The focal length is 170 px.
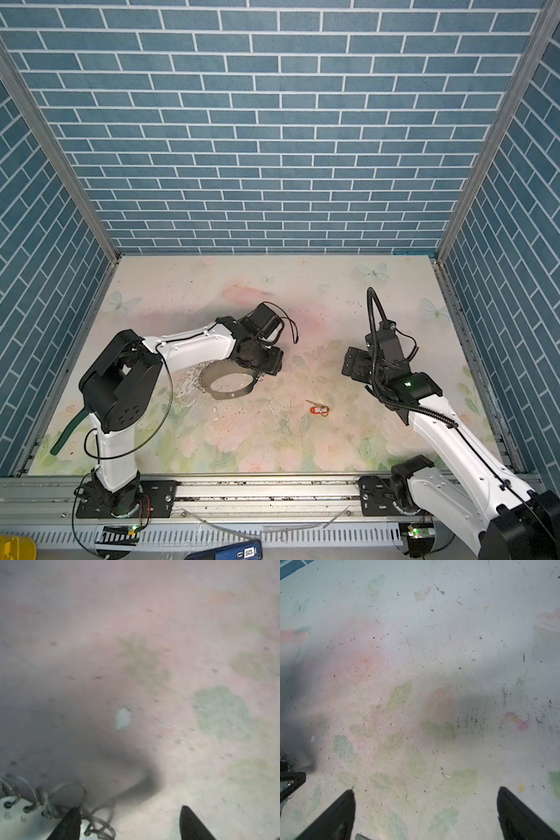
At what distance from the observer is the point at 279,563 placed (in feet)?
0.36

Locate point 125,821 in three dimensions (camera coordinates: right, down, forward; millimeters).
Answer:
(-9, 71, 103)

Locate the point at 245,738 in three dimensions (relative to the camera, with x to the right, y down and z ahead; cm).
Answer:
(7.0, 2.5, 11.9)

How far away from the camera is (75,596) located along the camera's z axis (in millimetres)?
85

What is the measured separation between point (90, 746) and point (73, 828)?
36 millimetres

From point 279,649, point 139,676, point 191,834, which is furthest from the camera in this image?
point 279,649

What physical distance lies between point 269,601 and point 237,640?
1.14 inches

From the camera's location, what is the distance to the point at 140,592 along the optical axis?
0.304 ft

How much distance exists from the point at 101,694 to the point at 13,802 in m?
0.07

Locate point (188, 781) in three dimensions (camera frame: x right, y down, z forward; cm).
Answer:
(3.1, 5.0, 11.1)

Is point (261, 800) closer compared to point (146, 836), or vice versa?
point (146, 836)

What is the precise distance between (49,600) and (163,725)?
0.274ft

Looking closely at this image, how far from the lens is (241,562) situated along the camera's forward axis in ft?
0.34

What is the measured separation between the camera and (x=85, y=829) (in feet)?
0.32

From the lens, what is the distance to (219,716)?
0.11 metres

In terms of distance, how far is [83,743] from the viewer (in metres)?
0.09

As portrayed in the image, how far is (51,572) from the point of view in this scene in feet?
0.27

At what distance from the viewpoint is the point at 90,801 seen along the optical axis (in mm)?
96

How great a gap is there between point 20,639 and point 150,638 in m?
0.06

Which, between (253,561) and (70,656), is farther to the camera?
(253,561)

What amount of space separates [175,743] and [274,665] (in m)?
0.08

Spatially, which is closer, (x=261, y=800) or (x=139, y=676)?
(x=139, y=676)

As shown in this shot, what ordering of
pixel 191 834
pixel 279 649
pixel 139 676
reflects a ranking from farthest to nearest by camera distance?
pixel 279 649 → pixel 139 676 → pixel 191 834
